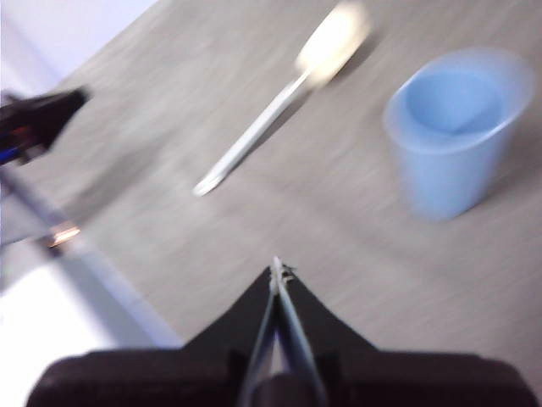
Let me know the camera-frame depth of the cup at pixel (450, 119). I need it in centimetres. roughly 32.3 cm
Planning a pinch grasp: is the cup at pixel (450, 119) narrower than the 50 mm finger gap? no
